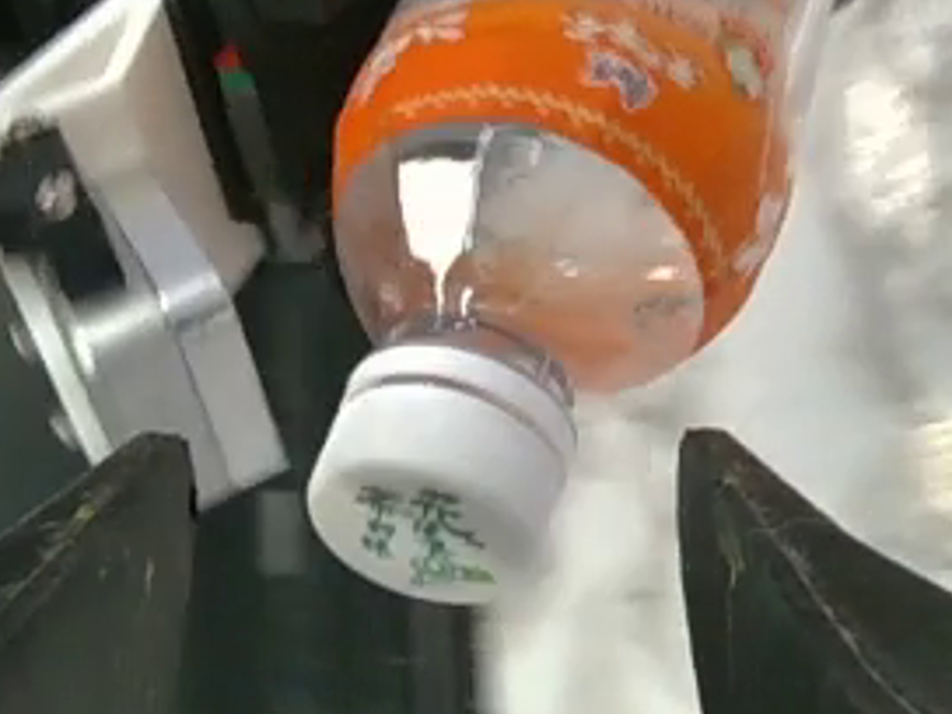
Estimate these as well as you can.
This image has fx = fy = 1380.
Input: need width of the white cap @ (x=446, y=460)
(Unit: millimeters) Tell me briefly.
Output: A gripper closing on the white cap @ (x=446, y=460) needs an opening of about 29 millimeters.
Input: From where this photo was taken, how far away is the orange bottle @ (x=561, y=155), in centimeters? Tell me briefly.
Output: From where the picture was taken, the orange bottle @ (x=561, y=155) is about 18.8 centimeters away.
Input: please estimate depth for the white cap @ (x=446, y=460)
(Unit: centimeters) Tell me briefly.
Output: The white cap @ (x=446, y=460) is at a depth of 16.2 centimeters.
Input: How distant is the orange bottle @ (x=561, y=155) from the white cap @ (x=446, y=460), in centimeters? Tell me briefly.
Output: As the crow flies, the white cap @ (x=446, y=460) to the orange bottle @ (x=561, y=155) is 4.8 centimeters.
